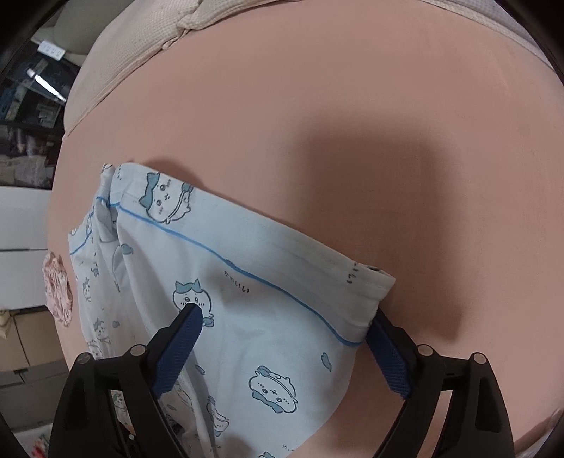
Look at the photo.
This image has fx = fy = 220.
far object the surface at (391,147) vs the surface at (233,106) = surface at (233,106)
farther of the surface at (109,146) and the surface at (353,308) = surface at (109,146)
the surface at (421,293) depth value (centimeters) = 9.1
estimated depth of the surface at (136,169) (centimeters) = 14.4
